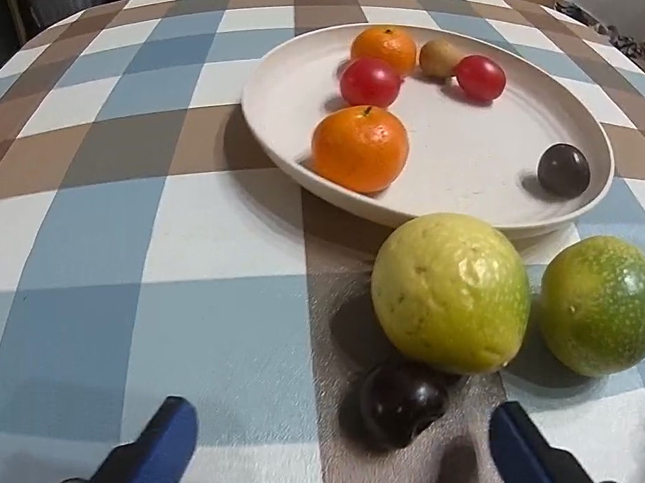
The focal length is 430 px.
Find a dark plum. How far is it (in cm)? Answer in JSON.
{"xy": [400, 411], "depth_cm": 11.5}
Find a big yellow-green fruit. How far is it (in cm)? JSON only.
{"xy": [451, 293], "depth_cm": 11.0}
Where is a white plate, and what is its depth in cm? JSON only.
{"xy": [493, 178], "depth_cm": 20.0}
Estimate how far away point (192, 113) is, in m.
0.229
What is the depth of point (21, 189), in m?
0.189
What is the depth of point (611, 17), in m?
1.579
